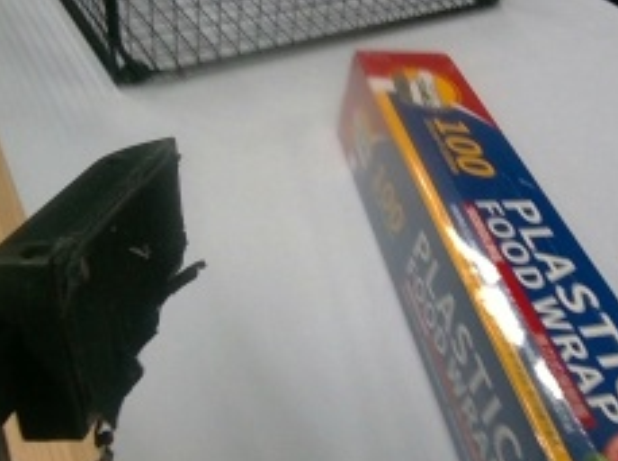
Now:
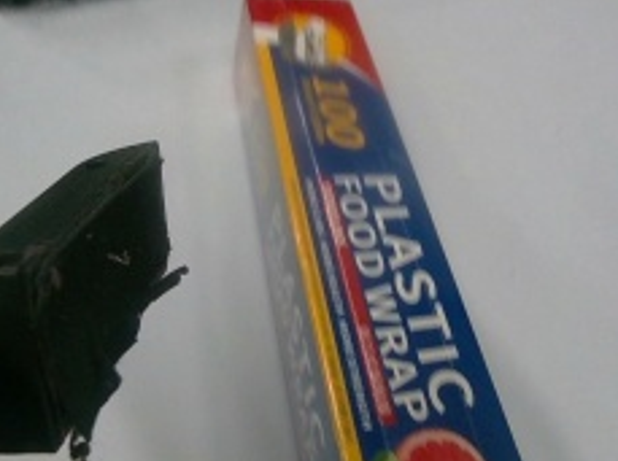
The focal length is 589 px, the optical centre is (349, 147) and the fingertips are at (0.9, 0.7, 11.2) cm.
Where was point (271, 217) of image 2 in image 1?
[412, 247]
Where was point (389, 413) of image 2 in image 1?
[587, 416]
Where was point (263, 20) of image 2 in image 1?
[375, 72]
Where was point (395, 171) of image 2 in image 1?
[529, 196]
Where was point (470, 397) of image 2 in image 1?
out of view
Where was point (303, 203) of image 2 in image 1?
[452, 225]
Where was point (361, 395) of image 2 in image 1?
[554, 398]
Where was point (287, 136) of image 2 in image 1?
[422, 167]
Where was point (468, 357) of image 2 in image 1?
out of view
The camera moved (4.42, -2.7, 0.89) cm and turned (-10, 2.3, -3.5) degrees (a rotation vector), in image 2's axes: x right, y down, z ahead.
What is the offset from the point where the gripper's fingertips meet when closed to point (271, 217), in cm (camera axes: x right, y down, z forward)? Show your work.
Same point in image 1: (412, 247)
Lens distortion: small
With the camera's turn undone = (412, 247) rotated by (10, -2.3, 3.5) degrees = (384, 146)
Parallax in x = 384 − 271 = 113 px
Pixels from centre = 384 − 349 = 35 px
Depth = (focal length × move right − pixels from centre × move ahead) / parallax = (589 × 4.42 − 35 × 0.89) / 113 = (2603.38 − 31.15) / 113 = 2572.23 / 113 = 22.8 cm
Right of the camera = (x − centre x) × depth / focal length = (271 − 349) × 22.8 / 589 = -3.0 cm
Down from the camera = (y − centre y) × depth / focal length = (217 − 147) × 22.8 / 589 = 2.7 cm
Offset = (right, down, depth) − fingertips = (-3.0, 2.7, 22.8) − (0.9, 0.7, 11.2) = (-3.9, 2.0, 11.6) cm
Between the fingers? no
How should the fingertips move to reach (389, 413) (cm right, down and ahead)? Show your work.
Same point in image 1: (587, 416)
Lens distortion: small
With the camera's turn undone = (587, 416) rotated by (10, -2.3, 3.5) degrees = (534, 309)
Parallax in x = 534 − 389 = 145 px
Pixels from centre = 534 − 349 = 185 px
Depth = (focal length × move right − pixels from centre × move ahead) / parallax = (589 × 4.42 − 185 × 0.89) / 145 = (2603.38 − 164.65) / 145 = 2438.73 / 145 = 16.8 cm
Right of the camera = (x − centre x) × depth / focal length = (389 − 349) × 16.8 / 589 = 1.1 cm
Down from the camera = (y − centre y) × depth / focal length = (413 − 147) × 16.8 / 589 = 7.6 cm
Offset = (right, down, depth) − fingertips = (1.1, 7.6, 16.8) − (0.9, 0.7, 11.2) = (0.2, 6.9, 5.6) cm
Between the fingers? no
